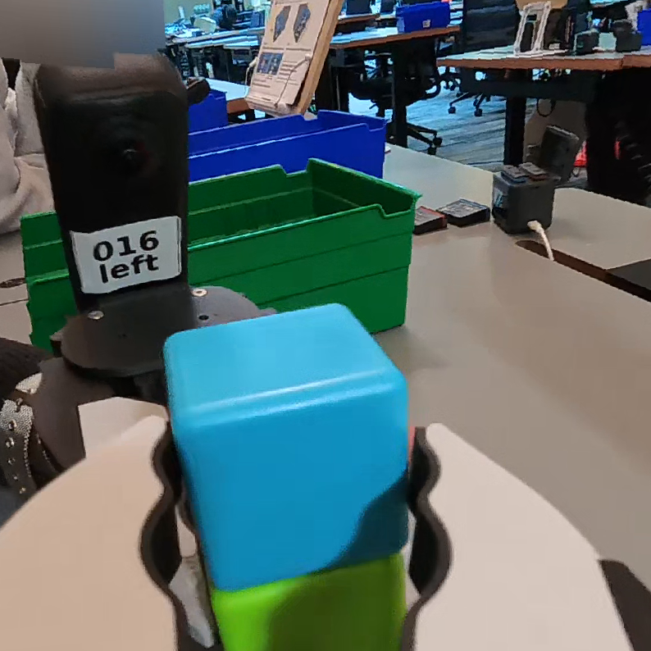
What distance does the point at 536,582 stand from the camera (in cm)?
8.5

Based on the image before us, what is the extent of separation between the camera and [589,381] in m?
0.444

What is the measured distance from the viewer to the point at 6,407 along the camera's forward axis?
0.299m

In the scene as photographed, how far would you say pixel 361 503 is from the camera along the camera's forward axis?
122mm

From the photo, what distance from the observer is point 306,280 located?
50.0 cm

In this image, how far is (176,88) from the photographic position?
217 mm

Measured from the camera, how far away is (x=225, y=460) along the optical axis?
0.368 feet

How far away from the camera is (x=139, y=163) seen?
8.87 inches

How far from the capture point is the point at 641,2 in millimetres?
2613
